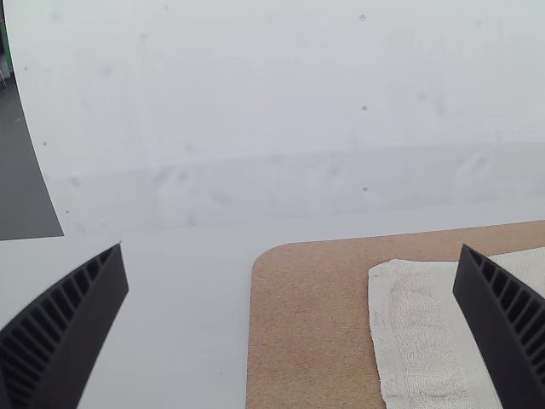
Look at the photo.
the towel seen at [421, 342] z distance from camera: 34.0 cm
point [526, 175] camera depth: 79.2 cm
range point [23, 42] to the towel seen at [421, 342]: 72.9 cm
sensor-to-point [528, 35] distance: 63.0 cm
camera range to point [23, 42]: 61.1 cm
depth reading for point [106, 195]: 79.8 cm
